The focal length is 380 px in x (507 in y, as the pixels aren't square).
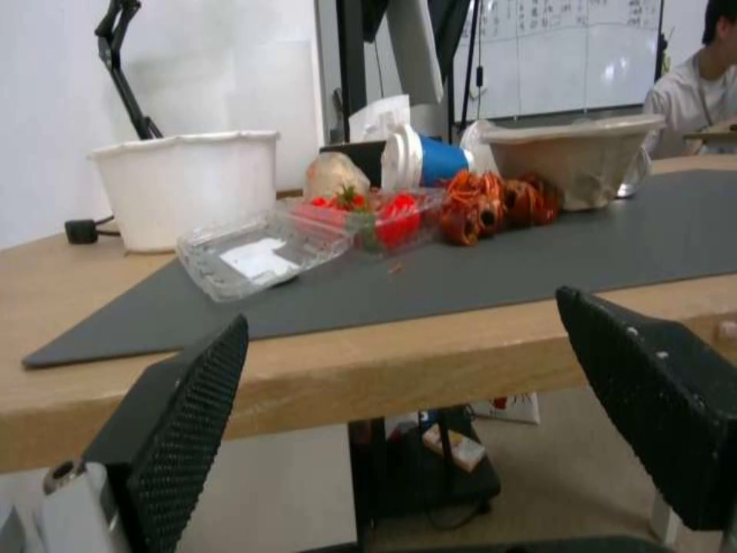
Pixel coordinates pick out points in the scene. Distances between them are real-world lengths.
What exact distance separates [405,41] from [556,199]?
43.90 inches

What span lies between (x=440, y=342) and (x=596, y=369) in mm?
78

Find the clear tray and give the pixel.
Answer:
[253, 257]

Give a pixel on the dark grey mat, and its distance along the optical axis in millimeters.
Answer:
(537, 253), 272 millimeters

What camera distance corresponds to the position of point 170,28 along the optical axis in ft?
2.281

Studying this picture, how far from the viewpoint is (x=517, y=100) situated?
2.526m

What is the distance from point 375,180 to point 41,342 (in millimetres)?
532

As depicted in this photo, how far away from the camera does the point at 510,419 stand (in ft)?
4.707

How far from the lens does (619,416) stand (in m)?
0.090

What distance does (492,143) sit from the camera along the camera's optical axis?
1.400 feet

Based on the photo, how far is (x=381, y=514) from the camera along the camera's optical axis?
1038 mm

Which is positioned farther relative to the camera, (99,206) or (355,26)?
(355,26)

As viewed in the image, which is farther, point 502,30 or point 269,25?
point 502,30

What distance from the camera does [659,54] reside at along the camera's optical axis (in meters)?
2.538

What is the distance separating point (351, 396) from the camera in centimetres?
16.4

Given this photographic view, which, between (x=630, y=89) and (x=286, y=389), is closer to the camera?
(x=286, y=389)

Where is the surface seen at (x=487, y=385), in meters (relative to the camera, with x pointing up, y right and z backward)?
(-0.034, 0.052, -0.168)

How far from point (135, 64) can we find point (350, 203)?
594 mm

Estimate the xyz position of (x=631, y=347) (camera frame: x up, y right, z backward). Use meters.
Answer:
(-0.011, 0.058, -0.083)
